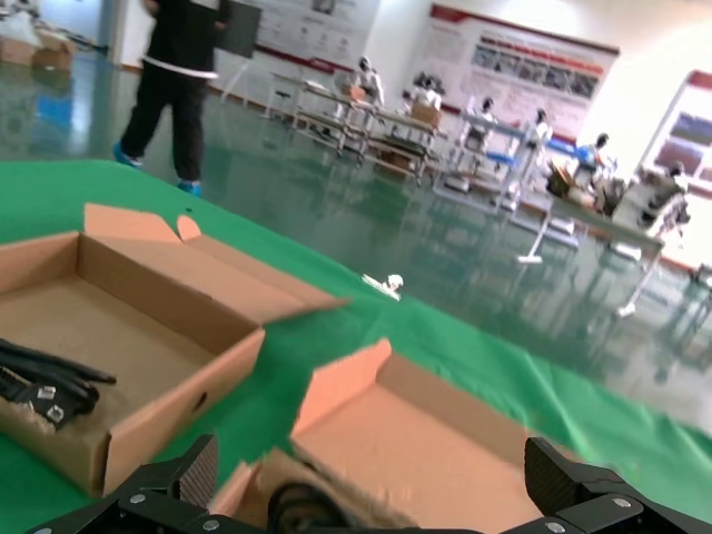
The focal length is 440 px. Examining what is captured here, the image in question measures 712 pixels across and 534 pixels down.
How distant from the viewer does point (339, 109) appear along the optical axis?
521.1cm

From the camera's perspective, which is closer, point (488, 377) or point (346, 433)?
point (346, 433)

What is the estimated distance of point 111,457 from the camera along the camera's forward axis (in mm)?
290

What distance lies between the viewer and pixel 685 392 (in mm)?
2340

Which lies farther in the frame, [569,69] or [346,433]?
[569,69]

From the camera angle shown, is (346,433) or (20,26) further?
(20,26)

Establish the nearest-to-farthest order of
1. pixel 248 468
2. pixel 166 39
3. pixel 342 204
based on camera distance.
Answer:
pixel 248 468 < pixel 166 39 < pixel 342 204

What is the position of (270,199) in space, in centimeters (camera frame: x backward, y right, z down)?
(-316.5, -63.2, -50.0)

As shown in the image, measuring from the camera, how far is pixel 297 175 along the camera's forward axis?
3.971 meters

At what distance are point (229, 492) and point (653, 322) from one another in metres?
3.726

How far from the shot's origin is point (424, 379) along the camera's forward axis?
1.635ft

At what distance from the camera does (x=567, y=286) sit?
3.412 meters

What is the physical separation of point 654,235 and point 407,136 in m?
2.939

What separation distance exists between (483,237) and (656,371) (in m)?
1.803

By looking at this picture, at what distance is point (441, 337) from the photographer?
657 mm

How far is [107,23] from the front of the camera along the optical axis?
499.0 cm

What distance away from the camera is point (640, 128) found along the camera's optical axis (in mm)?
4491

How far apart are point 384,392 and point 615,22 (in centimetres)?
547.0

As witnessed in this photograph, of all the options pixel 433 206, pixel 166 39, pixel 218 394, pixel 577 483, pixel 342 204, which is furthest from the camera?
pixel 433 206

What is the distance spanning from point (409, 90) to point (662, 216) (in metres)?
3.452

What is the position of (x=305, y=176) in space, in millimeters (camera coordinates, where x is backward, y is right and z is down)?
(-4008, -483, -848)

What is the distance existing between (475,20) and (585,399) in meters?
5.434

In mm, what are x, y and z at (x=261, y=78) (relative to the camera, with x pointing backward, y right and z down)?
(-5475, -1212, -2402)
